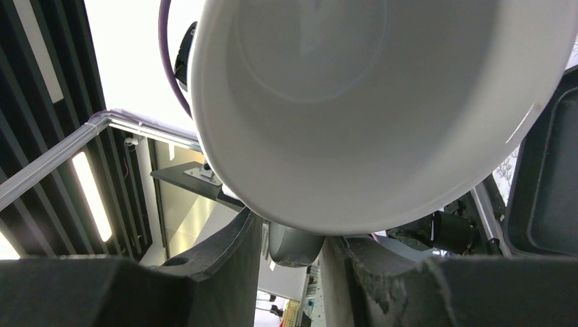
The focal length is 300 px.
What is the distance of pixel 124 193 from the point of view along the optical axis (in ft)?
9.742

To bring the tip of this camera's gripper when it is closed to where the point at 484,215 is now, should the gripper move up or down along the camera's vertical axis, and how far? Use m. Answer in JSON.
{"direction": "down", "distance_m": 0.061}

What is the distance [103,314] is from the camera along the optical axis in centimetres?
2.9

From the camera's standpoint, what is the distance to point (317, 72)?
0.421ft

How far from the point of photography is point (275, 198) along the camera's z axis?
90 mm

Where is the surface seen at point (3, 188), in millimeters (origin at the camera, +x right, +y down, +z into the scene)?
(-628, 47, 635)

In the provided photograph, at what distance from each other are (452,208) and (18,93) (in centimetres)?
227.4

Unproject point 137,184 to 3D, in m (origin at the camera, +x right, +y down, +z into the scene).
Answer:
(-1.678, 0.196, 3.184)

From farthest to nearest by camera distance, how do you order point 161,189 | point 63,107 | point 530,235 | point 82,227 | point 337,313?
point 161,189 → point 82,227 → point 63,107 → point 530,235 → point 337,313

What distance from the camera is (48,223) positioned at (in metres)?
2.249

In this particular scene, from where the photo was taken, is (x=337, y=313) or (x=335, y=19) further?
(x=335, y=19)

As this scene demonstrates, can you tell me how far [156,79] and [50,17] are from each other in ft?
5.365

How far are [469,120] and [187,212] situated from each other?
12.271 ft

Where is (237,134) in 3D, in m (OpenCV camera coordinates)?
(-0.017, -0.010, 0.091)

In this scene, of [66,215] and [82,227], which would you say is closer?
[66,215]

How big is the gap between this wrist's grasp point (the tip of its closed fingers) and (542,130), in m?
0.429

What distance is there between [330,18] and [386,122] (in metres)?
0.047

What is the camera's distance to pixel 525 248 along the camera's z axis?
0.368 m

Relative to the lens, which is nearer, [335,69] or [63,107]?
[335,69]

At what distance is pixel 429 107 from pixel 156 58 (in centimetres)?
79.1

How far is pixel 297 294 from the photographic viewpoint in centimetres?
243.2

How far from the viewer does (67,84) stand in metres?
2.022

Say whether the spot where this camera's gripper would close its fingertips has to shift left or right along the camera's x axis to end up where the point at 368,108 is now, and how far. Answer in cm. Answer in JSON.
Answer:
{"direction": "right", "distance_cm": 3.3}

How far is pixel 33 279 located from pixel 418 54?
0.411ft

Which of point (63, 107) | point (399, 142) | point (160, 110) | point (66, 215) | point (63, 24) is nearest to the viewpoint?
point (399, 142)

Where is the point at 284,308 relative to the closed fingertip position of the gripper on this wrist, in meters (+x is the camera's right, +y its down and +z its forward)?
(-0.059, 1.135, 2.245)

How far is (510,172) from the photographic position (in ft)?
1.454
